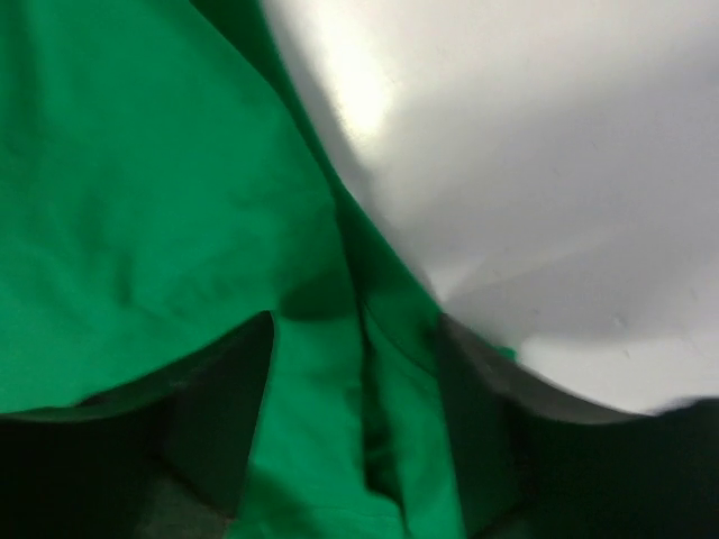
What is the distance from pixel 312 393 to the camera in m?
0.160

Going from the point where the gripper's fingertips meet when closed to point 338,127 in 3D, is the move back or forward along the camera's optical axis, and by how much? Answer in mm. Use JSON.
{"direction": "back", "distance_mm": 23}

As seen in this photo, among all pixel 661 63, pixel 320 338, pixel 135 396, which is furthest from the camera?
pixel 320 338

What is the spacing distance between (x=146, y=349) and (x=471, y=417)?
144mm

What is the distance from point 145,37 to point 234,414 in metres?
0.103

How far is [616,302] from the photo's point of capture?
0.129 metres

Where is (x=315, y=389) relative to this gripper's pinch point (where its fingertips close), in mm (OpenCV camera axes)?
(-14, 25, 10)

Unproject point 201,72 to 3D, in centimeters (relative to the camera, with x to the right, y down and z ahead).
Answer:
(-4.6, -5.3, 12.0)

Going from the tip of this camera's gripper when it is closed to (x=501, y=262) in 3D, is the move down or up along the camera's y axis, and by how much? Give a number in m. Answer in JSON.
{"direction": "up", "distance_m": 0.020}

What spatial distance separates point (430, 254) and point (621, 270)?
5.4cm

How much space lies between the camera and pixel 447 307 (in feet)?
0.472

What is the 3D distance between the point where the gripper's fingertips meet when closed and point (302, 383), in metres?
0.032

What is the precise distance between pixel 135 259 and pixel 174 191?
0.033 m

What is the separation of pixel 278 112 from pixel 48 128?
0.080 metres

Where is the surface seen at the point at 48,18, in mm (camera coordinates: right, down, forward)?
(-93, -73, 128)

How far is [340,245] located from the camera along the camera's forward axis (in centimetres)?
13.5

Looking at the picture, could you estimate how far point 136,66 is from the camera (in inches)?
4.89

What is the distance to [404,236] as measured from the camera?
0.137 m

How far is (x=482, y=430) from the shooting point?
0.269 ft

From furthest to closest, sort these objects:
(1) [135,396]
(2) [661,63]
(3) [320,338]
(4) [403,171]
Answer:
(3) [320,338] > (4) [403,171] > (2) [661,63] > (1) [135,396]

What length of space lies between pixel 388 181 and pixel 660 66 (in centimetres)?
7.2

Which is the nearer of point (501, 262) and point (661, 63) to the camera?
point (661, 63)

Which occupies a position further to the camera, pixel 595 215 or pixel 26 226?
pixel 26 226

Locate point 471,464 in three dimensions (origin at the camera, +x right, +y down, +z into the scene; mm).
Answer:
(21, 41, 91)

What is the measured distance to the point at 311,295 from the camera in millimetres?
145

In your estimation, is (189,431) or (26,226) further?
(26,226)

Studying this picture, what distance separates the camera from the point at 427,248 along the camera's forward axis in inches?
5.39
